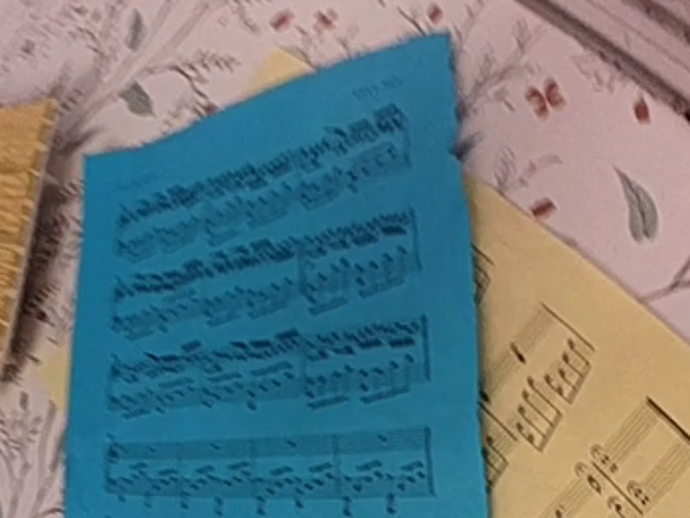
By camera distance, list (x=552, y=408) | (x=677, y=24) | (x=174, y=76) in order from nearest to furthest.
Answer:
(x=552, y=408)
(x=677, y=24)
(x=174, y=76)

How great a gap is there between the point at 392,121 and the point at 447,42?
0.130 ft

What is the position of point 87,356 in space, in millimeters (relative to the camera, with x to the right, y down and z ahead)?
(-130, 48, 321)

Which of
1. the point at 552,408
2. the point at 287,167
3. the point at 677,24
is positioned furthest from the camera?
the point at 287,167

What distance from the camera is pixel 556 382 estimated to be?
0.682 ft

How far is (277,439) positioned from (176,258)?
10.3 cm

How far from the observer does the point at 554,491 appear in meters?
0.20

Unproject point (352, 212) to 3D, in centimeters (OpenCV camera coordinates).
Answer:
(0.3, -1.8, 26.2)

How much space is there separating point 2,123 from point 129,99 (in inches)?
4.00

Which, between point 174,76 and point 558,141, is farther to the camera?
point 174,76

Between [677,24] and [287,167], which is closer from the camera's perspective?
[677,24]

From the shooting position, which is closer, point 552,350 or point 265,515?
point 552,350

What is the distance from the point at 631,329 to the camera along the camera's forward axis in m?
0.20

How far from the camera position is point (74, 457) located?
30.6 centimetres

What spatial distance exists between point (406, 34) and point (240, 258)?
0.389ft

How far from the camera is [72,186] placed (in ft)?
1.22

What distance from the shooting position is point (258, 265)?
0.922 ft

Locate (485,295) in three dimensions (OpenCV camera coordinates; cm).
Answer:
(4.8, 1.2, 22.8)

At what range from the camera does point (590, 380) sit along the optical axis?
20.3 cm

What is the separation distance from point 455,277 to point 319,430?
0.250ft

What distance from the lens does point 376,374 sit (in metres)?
0.24

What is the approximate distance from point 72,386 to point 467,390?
20.9cm

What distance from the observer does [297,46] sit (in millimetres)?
303
